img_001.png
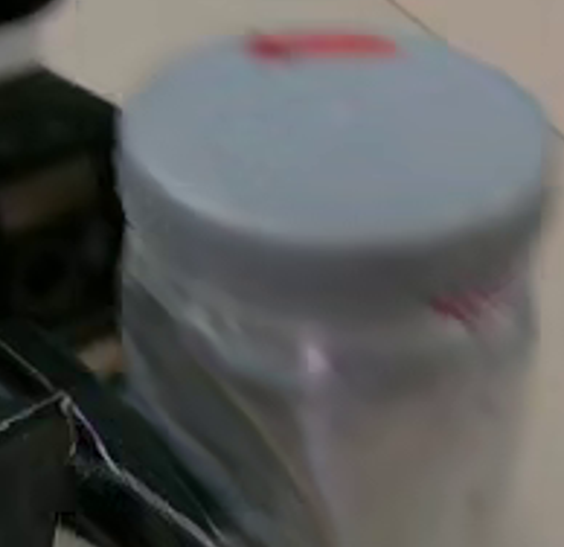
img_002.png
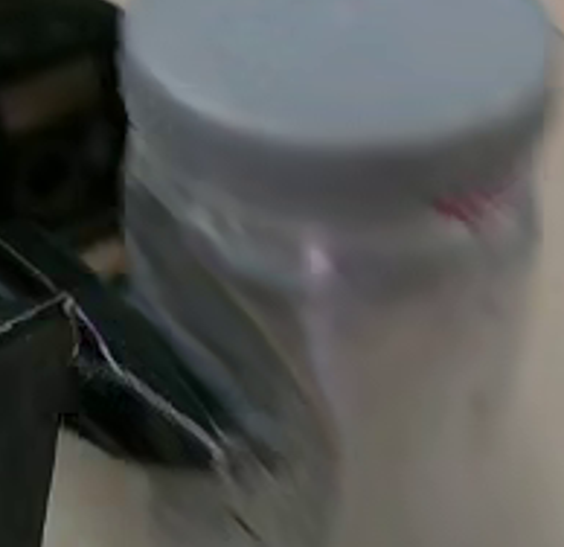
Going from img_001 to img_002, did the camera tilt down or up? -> down
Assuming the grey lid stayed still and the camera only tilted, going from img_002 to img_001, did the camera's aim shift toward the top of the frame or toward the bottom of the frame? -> toward the top of the frame
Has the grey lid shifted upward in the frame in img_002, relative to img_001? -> yes
